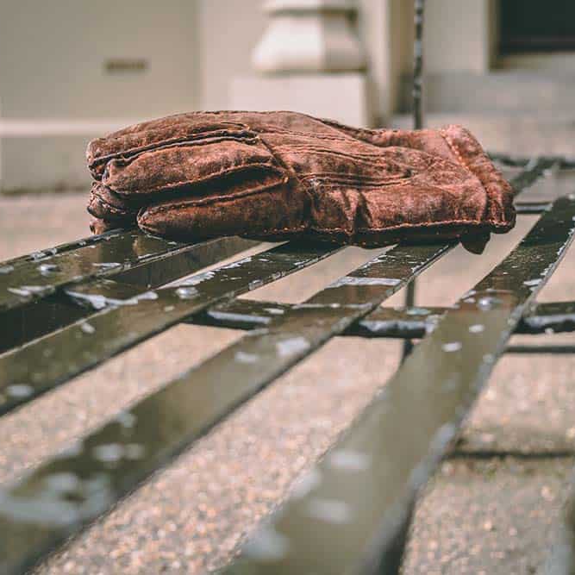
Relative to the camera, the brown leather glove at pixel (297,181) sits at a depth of 72 cm.
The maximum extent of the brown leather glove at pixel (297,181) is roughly 22 cm.
